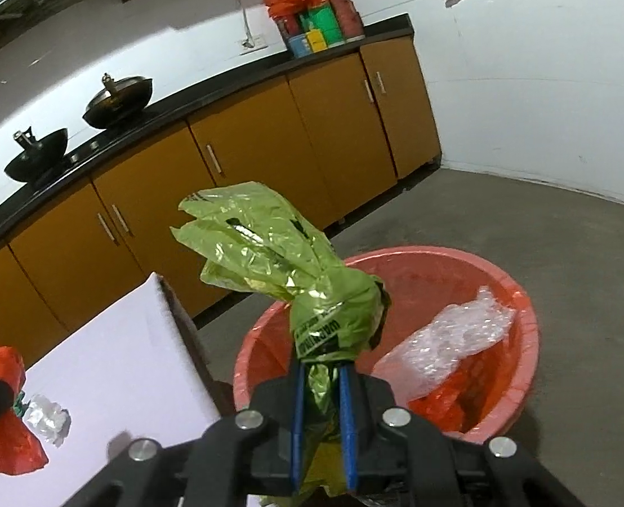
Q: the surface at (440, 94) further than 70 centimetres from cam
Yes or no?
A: Yes.
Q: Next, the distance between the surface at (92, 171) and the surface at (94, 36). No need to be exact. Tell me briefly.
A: Best guess: 90 centimetres.
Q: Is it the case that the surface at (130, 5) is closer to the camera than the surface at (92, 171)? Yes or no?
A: No.
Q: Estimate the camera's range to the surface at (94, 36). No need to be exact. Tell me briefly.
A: About 118 centimetres from the camera.
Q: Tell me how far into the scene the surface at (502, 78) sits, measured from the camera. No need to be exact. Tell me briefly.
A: 119 centimetres, roughly.
